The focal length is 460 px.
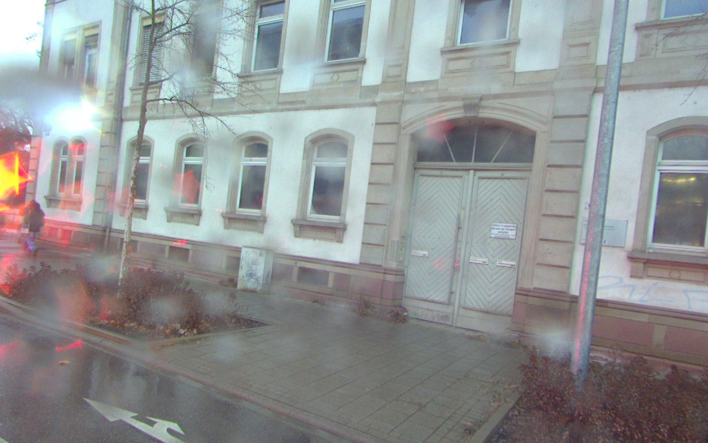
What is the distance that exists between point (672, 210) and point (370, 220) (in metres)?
5.40

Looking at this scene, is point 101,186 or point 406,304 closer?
point 406,304

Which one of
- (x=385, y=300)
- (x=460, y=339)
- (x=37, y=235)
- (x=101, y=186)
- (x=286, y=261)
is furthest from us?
(x=101, y=186)

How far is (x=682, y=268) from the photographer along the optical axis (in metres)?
7.41

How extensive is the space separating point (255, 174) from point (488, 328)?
279 inches

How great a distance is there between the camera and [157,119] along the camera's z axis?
1434 cm

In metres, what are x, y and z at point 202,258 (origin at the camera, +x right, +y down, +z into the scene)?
(-4.20, 1.00, 12.71)

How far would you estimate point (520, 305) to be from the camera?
847 centimetres

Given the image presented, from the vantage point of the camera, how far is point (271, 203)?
1175 centimetres

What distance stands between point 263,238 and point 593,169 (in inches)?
294

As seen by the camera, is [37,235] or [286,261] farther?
[37,235]

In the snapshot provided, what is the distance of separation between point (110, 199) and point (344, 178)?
8.82 meters

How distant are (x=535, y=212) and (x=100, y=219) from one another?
13.3 metres

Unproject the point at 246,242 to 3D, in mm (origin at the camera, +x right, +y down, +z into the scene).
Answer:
(-2833, 527, 12045)

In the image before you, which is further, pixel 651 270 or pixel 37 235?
pixel 37 235

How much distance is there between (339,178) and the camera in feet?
36.0

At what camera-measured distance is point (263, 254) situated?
11167mm

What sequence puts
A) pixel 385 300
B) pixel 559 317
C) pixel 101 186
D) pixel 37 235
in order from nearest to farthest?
pixel 559 317 → pixel 385 300 → pixel 37 235 → pixel 101 186

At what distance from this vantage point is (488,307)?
9246 millimetres

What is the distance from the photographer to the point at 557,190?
8361 mm

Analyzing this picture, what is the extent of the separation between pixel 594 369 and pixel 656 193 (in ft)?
13.5

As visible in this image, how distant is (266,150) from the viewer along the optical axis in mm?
12430

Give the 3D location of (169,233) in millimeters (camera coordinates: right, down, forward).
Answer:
(-5513, 352, 13652)
